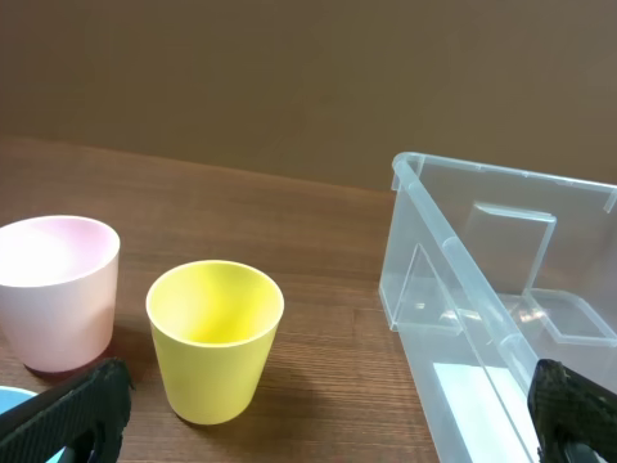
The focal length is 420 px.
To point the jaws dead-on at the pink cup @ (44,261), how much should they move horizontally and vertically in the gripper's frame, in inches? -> 7.7 inches left and 2.7 inches down
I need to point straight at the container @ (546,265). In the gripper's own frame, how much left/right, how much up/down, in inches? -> 9.0 inches right and 6.1 inches down
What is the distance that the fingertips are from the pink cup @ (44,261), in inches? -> 10.7 inches
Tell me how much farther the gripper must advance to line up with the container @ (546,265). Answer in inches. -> 12.3 inches
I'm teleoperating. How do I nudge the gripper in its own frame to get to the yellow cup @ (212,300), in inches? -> 3.2 inches left, 3.6 inches down and 6.3 inches forward
